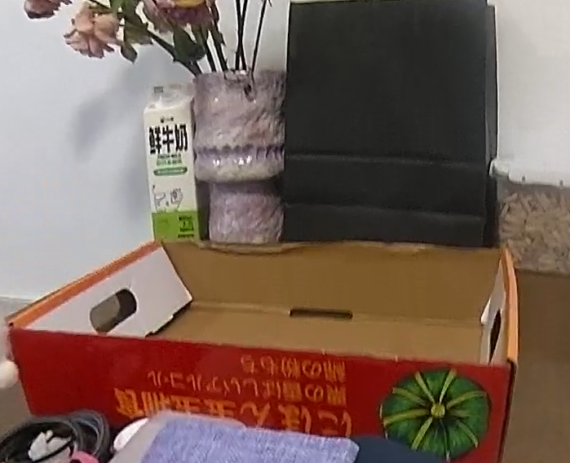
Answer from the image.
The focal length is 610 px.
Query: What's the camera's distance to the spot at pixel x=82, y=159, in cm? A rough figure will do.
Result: 106 centimeters
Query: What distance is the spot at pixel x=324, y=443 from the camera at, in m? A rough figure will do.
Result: 0.27 meters
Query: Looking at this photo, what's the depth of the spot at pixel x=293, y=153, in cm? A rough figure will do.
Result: 77 centimeters
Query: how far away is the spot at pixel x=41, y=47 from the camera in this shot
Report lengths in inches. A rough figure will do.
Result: 42 inches
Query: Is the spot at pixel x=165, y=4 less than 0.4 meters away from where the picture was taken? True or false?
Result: false
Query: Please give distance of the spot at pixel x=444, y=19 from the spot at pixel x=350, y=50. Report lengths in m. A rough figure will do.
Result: 0.12 meters
